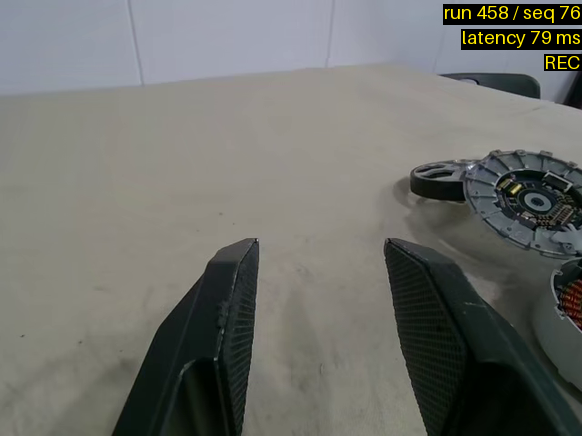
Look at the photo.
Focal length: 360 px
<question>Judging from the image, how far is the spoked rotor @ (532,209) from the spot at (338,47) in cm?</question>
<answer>68</answer>
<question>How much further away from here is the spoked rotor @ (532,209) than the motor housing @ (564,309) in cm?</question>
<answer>5</answer>
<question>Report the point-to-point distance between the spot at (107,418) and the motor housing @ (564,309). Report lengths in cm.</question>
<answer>21</answer>
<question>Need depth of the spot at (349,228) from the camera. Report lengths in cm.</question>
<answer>26</answer>
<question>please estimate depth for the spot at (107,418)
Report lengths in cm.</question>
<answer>15</answer>
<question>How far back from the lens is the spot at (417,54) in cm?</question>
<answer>88</answer>
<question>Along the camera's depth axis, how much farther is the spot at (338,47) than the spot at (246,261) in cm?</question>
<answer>70</answer>
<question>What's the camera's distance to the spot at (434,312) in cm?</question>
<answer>7</answer>
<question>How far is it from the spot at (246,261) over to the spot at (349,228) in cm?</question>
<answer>19</answer>
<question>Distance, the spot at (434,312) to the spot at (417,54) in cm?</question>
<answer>96</answer>
